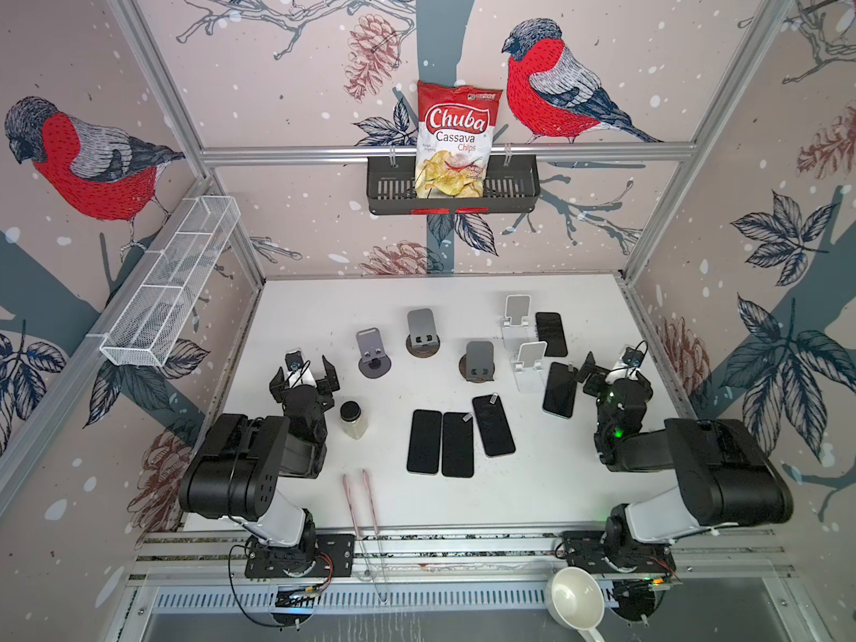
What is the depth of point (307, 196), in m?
1.071
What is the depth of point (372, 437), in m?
0.900
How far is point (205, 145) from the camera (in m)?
0.940
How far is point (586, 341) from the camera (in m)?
1.080
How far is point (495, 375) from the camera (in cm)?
100.6
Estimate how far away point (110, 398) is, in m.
0.702
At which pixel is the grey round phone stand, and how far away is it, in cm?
(374, 363), 102.4 cm
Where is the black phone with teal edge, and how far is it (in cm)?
(556, 403), 95.0 cm
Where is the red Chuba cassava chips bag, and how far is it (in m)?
(451, 159), 0.874 m
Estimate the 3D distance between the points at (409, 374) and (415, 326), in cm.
12.5
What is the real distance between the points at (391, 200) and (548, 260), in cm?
57.0
